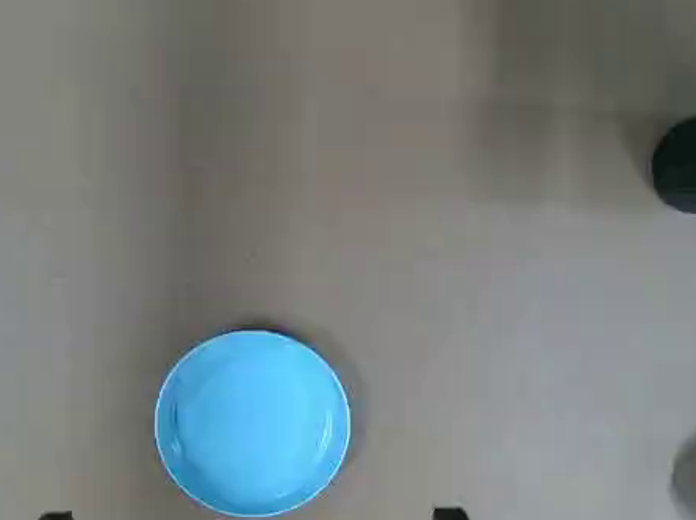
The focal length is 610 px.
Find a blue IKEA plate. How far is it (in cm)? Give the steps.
Pixel: (251, 411)
Opposite edges: (155, 424), (349, 424)
Size in the image = 349 - 155 = 194 px
True size: about 19.9 cm
Depth = focal length * true size / size in the image = 610 * 19.9 / 194 = 62.6 cm
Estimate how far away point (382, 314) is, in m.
0.624
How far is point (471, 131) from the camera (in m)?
0.598
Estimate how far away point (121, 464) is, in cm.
64.3
